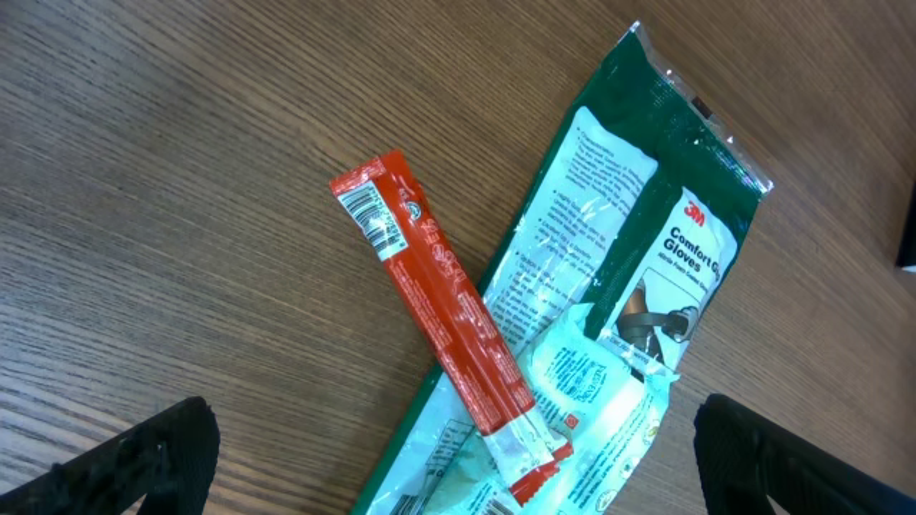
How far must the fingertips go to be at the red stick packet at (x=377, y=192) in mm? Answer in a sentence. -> I estimate 119mm.
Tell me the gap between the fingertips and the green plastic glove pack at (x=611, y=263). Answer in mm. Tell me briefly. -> Around 158mm to the green plastic glove pack at (x=611, y=263).
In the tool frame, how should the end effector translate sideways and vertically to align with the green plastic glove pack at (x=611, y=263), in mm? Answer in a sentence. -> The alignment correction needed for the green plastic glove pack at (x=611, y=263) in gripper coordinates is 76mm to the right and 31mm down.
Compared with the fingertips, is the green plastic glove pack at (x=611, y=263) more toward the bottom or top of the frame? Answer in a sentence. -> The green plastic glove pack at (x=611, y=263) is closer to the top edge than the fingertips.
